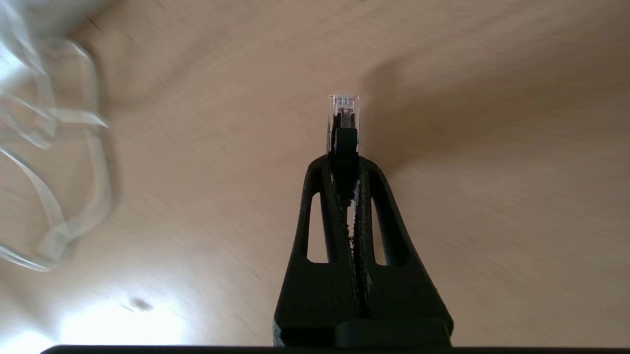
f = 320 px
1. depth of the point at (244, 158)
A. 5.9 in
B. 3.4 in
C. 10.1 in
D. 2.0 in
A.
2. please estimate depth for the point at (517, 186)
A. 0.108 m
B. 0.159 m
A.
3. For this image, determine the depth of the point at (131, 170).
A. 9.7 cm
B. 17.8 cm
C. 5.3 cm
B.
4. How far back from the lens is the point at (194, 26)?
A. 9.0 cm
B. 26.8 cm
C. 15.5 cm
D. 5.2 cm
C.
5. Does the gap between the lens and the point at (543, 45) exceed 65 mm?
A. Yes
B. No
A.
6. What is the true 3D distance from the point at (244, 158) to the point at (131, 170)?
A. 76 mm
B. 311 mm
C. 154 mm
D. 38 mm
A.
